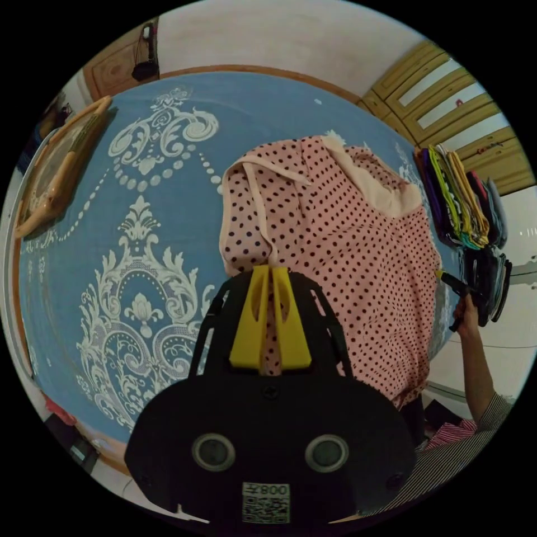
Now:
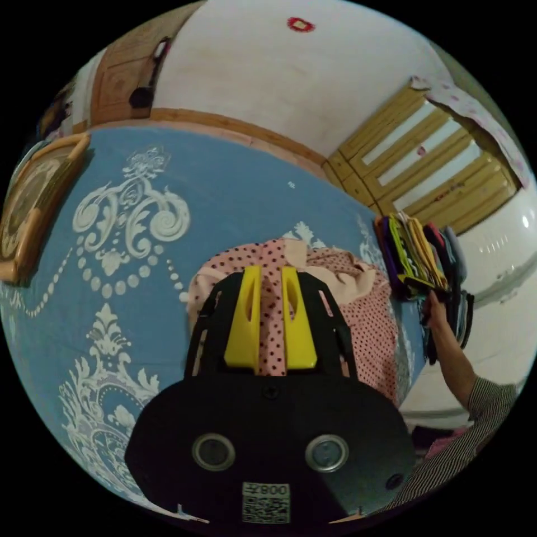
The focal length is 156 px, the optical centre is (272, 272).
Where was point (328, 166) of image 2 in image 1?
[363, 105]
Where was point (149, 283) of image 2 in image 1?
[182, 173]
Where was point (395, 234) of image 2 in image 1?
[435, 165]
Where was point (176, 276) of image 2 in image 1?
[208, 164]
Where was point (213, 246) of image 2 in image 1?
[242, 143]
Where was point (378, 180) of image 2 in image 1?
[418, 123]
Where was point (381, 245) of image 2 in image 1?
[422, 176]
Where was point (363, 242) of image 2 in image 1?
[402, 166]
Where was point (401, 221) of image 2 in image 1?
[441, 153]
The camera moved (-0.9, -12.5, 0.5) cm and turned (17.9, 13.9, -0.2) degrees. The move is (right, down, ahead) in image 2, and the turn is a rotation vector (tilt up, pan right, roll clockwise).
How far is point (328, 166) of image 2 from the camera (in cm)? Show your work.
In image 1: (363, 105)
Lens distortion: too large to triangulate
Depth by eye ≈ 224.0 cm
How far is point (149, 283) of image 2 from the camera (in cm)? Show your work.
In image 1: (182, 173)
Lens distortion: too large to triangulate
Depth by eye ≈ 21.0 cm
